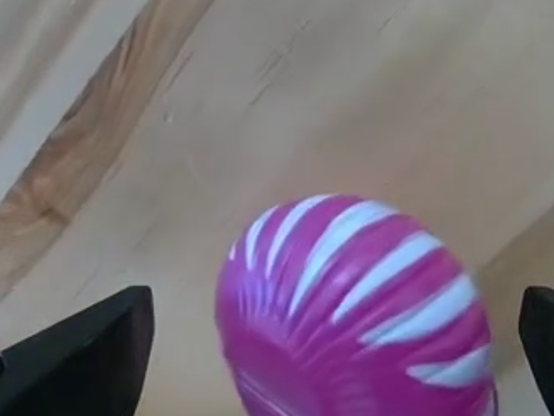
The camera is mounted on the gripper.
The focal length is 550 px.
Judging by depth only, is the spot at pixel (x=259, y=300) nearer to the viewer than the spot at pixel (x=237, y=7)?
A: Yes B: No
-> A
Camera distance of the spot at pixel (x=406, y=159)?
A: 23.1cm B: 12.1cm
-> B
If you stretched a string from the spot at pixel (x=352, y=54) straight to the spot at pixel (x=237, y=7), how long would it be?
A: 2.6cm B: 4.1cm
-> A
Depth of the spot at pixel (x=352, y=54) from the viewer?
A: 20.1cm B: 11.7cm
-> B
Estimate how far from the lens the spot at pixel (x=115, y=2) is.
A: 40.2cm B: 11.9cm C: 21.8cm
-> B
Estimate the true distance between the spot at pixel (x=259, y=300) and the spot at pixel (x=406, y=159).
A: 23.7cm B: 10.8cm C: 4.9cm D: 2.2cm
-> C
what depth is the spot at pixel (x=86, y=100) at
A: 12.5cm B: 8.2cm C: 28.7cm D: 18.9cm
-> A
Tell me the distance between the spot at pixel (x=86, y=100) and the spot at pixel (x=115, y=2).
A: 2.2cm B: 4.5cm
-> A
